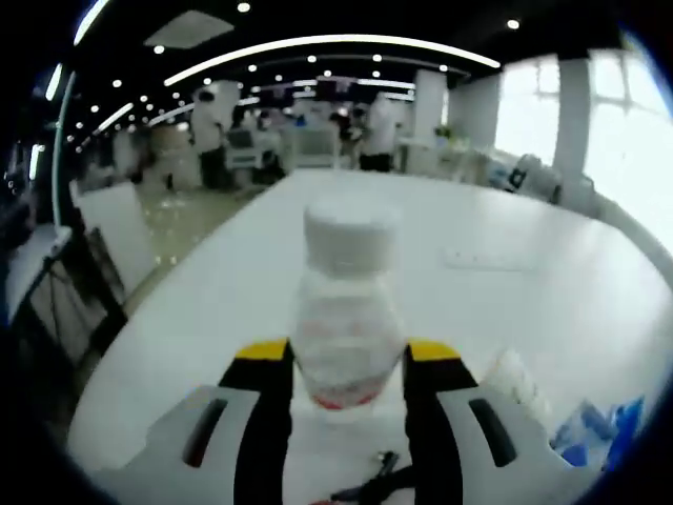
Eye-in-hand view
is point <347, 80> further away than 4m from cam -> nope
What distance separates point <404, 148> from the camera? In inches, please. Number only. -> 99.5
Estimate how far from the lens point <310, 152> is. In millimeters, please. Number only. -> 2040
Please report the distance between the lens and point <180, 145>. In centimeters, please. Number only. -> 327.0
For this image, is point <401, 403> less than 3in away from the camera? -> nope
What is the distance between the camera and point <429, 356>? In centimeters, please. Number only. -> 8.4
